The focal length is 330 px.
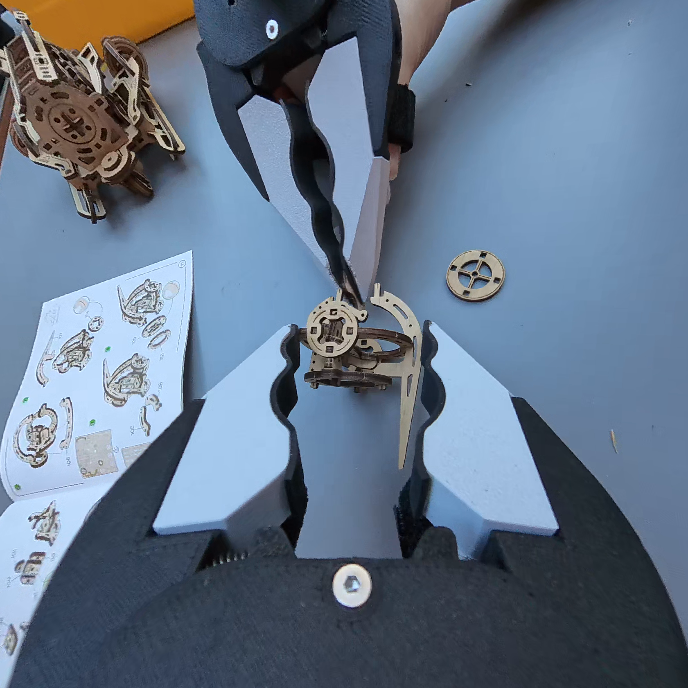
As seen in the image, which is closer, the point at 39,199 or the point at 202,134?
the point at 202,134

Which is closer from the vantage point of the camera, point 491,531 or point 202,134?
point 491,531

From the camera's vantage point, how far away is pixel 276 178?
0.528 ft

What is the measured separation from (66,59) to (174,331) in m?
0.21

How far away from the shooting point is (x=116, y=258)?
27.1cm

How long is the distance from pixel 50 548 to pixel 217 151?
11.33 inches

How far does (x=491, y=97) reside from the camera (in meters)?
0.21

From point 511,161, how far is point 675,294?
110 mm

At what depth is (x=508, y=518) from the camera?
0.06 m

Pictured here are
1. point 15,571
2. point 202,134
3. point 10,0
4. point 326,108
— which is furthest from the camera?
point 10,0

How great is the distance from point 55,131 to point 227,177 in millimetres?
107

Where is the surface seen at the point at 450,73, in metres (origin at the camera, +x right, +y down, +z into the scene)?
(0.072, -0.179, 0.223)

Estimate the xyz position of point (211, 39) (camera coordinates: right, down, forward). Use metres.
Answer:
(-0.055, -0.130, 0.150)

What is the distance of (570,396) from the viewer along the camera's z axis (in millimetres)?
145

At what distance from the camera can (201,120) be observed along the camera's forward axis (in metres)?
0.29

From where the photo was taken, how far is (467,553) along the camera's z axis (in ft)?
0.21

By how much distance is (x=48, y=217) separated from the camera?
316 millimetres

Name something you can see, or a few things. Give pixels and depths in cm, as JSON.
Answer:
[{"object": "round hub plate", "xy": [332, 331], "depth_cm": 13.7}, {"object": "loose spoked disc", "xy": [474, 276], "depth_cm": 17.5}, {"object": "grey table", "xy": [586, 346], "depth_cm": 14.9}, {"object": "open instruction booklet", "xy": [93, 371], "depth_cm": 23.3}]
